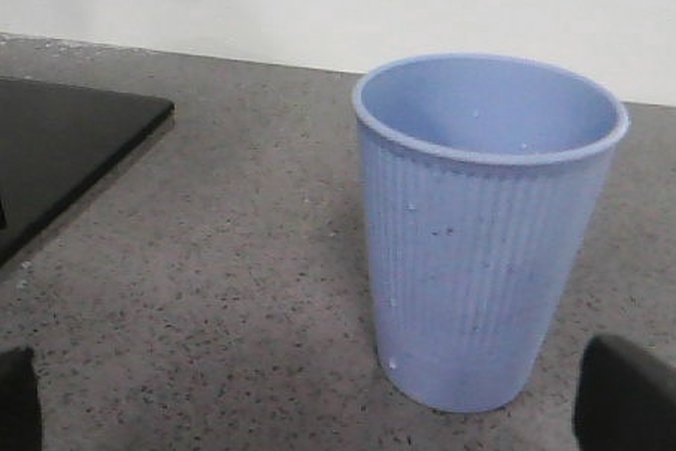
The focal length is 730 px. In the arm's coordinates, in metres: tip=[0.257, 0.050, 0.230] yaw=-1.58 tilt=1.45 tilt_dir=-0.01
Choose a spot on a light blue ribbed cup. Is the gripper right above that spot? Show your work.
Light blue ribbed cup: pixel (488, 229)
Spot straight below the gripper: below the picture
Offset right in the picture ≈ 0.047 m
Offset up in the picture ≈ 0.082 m
Picture right, in the arm's axes = (cos(yaw), sin(yaw)) = (cos(-1.58), sin(-1.58)) = (-0.009, -1.000)
Picture up, in the arm's axes = (-sin(yaw), cos(yaw)) = (1.000, -0.009)
Move = offset right × picture right + offset up × picture up = 0.047 × (-0.009, -1.000) + 0.082 × (1.000, -0.009) = (0.082, -0.048) m
Goal = tip + move = (0.257, 0.050) + (0.082, -0.048) = (0.339, 0.002) m
Distance to move = √(0.082² + (-0.048)²) = 0.095 m
Lined up (within 0.02 m)? 0.095 ≥ 0.02, so no
